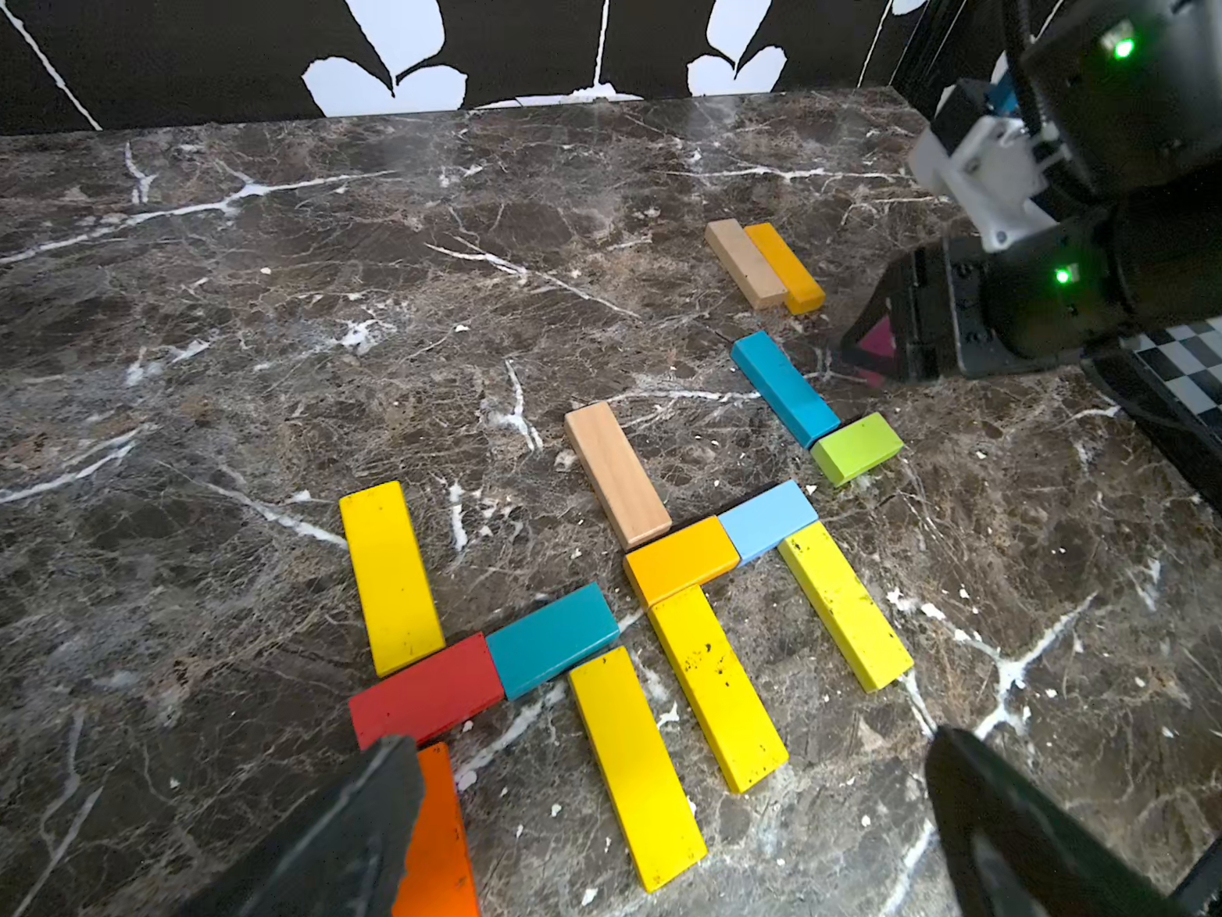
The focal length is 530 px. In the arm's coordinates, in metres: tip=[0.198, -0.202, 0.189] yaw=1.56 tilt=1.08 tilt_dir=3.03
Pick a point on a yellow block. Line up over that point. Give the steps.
Yellow block: pixel (655, 815)
Going straight down, the gripper lands at: (589, 806)
Offset right in the image ≈ 0.028 m
Offset up in the image ≈ -0.003 m
Image right, in the arm's axes = (cos(yaw), sin(yaw)) = (cos(1.56), sin(1.56)) = (0.011, 1.000)
Image up, in the arm's axes = (-sin(yaw), cos(yaw)) = (-1.000, 0.011)
Move = offset right * image right + offset up * image up = 0.028 * (0.011, 1.000) + (-0.003) * (-1.000, 0.011) = (0.003, 0.028) m
Goal = tip + move = (0.198, -0.202) + (0.003, 0.028) = (0.201, -0.174) m
Length of the move = sqrt(0.003^2 + 0.028^2) = 0.028 m
Already lined up (within 0.02 m)? 0.028 >= 0.02, so no
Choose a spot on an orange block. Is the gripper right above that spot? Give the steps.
Orange block: pixel (437, 907)
Going straight down, the gripper lands at: (589, 806)
Offset right in the image ≈ -0.057 m
Offset up in the image ≈ -0.032 m
Image right, in the arm's axes = (cos(yaw), sin(yaw)) = (cos(1.56), sin(1.56)) = (0.011, 1.000)
Image up, in the arm's axes = (-sin(yaw), cos(yaw)) = (-1.000, 0.011)
Move = offset right * image right + offset up * image up = -0.057 * (0.011, 1.000) + (-0.032) * (-1.000, 0.011) = (0.031, -0.057) m
Goal = tip + move = (0.198, -0.202) + (0.031, -0.057) = (0.229, -0.259) m
Length of the move = sqrt(0.031^2 + (-0.057)^2) = 0.065 m
Lined up (within 0.02 m)? 0.065 >= 0.02, so no
